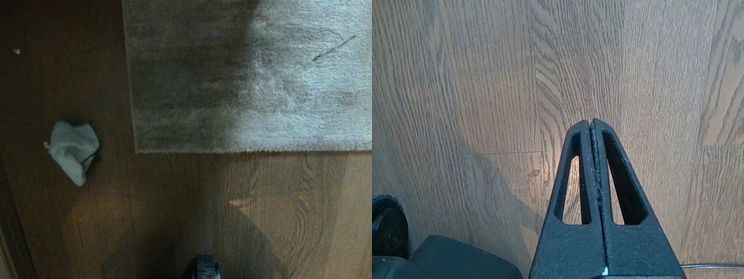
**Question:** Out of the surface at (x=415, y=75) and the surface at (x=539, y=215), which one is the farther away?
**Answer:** The surface at (x=539, y=215)

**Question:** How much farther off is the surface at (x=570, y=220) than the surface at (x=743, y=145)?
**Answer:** 0.070 metres

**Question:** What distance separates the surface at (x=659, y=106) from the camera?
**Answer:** 0.445 metres

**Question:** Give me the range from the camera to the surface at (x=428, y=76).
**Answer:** 0.444 metres

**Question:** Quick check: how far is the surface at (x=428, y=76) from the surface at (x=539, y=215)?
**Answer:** 0.290 metres

